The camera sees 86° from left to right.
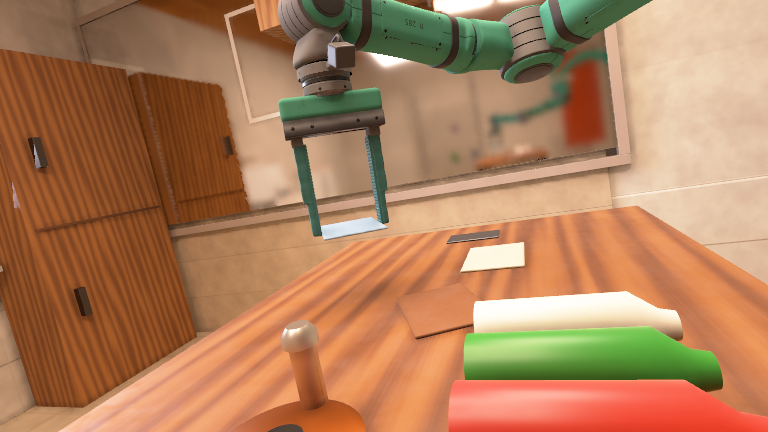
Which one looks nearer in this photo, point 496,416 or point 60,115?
point 496,416

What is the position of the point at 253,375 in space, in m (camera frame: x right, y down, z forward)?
(-0.128, 0.156, 0.402)

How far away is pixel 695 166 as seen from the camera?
1964 millimetres

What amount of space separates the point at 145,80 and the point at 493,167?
95.03 inches

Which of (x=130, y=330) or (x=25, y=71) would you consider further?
(x=130, y=330)

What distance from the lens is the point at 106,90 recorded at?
2640 millimetres

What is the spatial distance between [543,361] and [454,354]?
128 millimetres

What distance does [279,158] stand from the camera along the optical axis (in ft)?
8.568

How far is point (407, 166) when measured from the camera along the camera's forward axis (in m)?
2.360

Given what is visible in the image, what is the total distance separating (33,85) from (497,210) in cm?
263.7

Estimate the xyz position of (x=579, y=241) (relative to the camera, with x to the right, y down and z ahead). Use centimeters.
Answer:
(30.5, 4.0, 63.9)

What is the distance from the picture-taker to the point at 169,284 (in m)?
2.881

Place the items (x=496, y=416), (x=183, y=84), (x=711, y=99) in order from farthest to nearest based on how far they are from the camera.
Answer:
(x=183, y=84) > (x=711, y=99) > (x=496, y=416)

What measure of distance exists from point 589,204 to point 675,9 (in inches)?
37.73

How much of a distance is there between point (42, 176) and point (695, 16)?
132.12 inches

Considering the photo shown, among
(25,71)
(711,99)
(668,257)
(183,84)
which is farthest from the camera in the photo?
(183,84)

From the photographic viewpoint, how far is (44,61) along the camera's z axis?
91.04 inches

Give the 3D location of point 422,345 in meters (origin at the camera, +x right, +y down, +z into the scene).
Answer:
(0.037, 0.125, 0.395)

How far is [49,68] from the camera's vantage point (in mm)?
2332

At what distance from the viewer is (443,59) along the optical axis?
62.7cm

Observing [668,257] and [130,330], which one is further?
[130,330]

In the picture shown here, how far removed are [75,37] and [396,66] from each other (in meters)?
2.406

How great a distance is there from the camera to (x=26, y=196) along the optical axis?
84.16 inches
